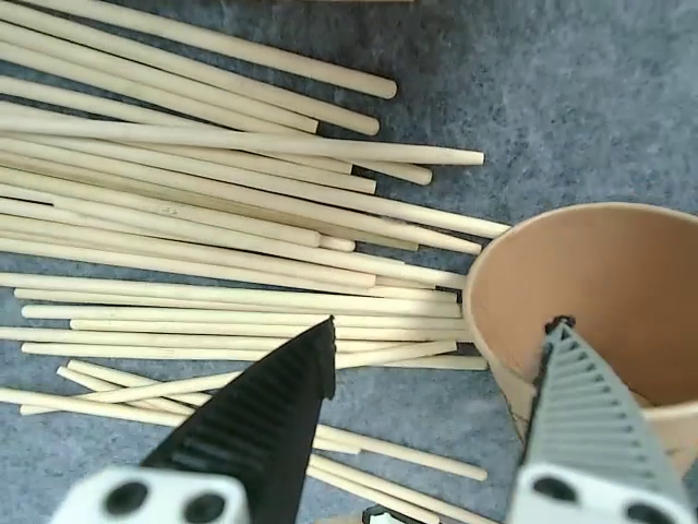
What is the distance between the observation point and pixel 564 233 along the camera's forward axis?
0.163 meters

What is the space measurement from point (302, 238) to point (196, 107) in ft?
0.174

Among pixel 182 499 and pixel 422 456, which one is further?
pixel 422 456

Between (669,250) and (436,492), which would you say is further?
(436,492)

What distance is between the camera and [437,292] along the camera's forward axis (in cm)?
18.1

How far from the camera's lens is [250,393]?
102 millimetres

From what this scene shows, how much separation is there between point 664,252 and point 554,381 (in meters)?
0.077

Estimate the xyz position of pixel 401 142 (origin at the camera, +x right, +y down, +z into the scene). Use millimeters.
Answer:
(17, -39, 159)

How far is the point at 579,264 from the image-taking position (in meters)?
0.168

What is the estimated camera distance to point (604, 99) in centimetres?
14.9

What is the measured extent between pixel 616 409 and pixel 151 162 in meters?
0.148

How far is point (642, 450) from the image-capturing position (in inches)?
3.18

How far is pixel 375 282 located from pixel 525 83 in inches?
3.17

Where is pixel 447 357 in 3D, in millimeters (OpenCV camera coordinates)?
(39, 37, 196)

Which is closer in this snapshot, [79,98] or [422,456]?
[79,98]

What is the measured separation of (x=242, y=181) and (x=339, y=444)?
12.7 centimetres

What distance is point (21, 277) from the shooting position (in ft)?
0.624

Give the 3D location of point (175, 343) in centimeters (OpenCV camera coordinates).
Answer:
(-7.0, 3.2, 20.1)

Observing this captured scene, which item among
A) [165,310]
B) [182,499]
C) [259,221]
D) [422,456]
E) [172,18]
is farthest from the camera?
[422,456]

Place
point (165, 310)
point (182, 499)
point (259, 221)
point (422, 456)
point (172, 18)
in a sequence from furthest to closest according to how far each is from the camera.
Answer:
point (422, 456)
point (165, 310)
point (259, 221)
point (172, 18)
point (182, 499)

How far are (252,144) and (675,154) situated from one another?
0.133 m

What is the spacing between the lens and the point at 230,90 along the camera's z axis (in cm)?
15.1

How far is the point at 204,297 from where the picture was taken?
0.614 feet
